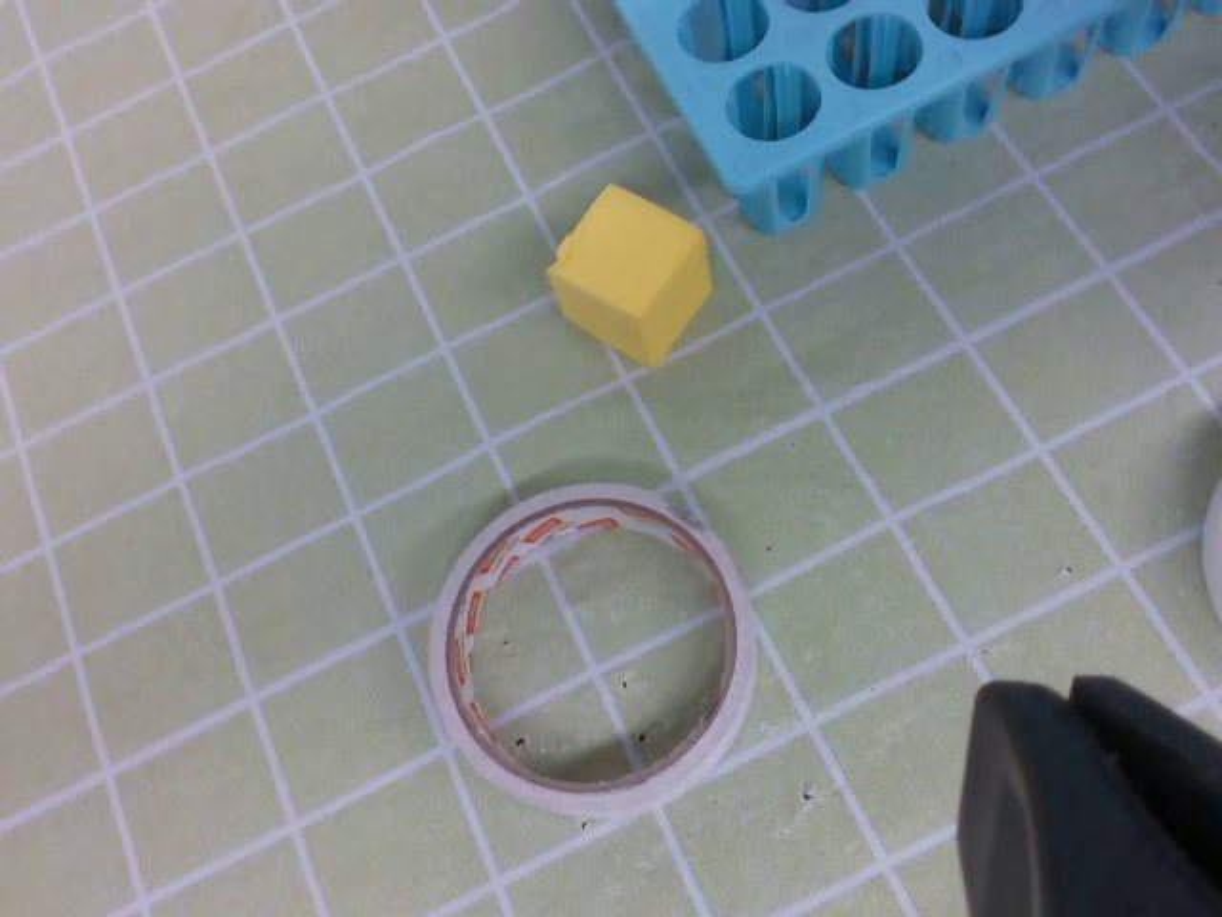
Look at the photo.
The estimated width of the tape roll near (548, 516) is 3.6 in.
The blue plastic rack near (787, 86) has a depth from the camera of 14.0 in.
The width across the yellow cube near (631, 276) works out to 1.9 in.
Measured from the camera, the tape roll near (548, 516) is 13.6 in away.
